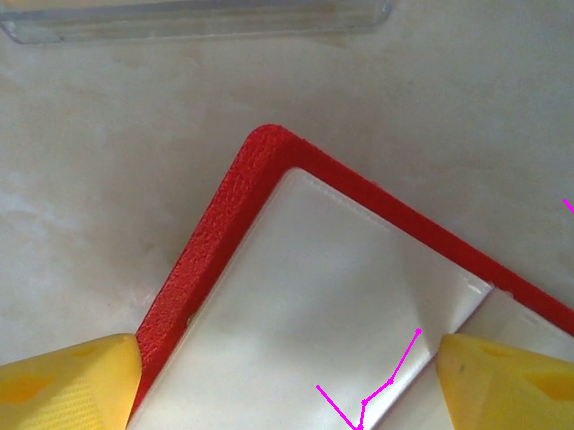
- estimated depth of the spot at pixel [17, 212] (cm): 11.1
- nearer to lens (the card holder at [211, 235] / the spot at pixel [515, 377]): spot at pixel [515, 377]
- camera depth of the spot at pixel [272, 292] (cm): 8.9
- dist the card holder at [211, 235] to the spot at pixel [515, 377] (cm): 7.0
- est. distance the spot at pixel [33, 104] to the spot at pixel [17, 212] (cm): 3.4
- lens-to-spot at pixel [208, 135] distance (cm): 10.0
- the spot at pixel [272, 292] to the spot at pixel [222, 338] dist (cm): 1.8
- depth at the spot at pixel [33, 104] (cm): 10.4
